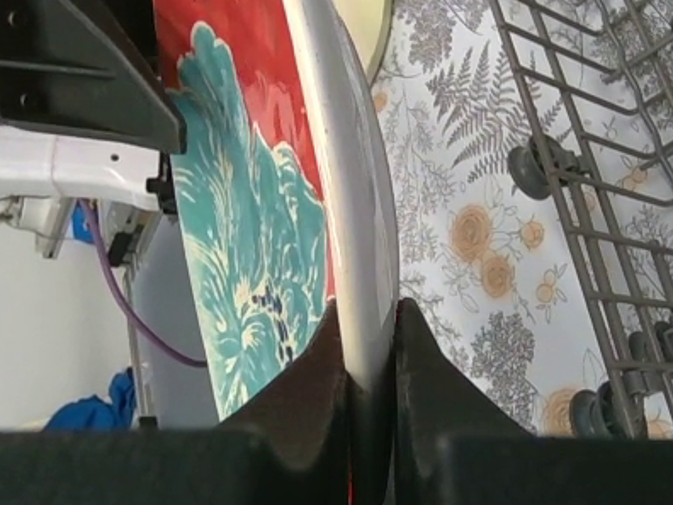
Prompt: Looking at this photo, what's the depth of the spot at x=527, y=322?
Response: 16.2 in

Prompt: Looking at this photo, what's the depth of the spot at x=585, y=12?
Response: 15.6 in

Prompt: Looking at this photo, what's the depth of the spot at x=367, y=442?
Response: 4.0 in

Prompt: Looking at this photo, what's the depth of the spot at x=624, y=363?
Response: 9.8 in

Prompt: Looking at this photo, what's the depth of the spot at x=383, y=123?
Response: 22.4 in

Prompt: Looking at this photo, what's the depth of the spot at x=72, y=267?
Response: 102.3 in

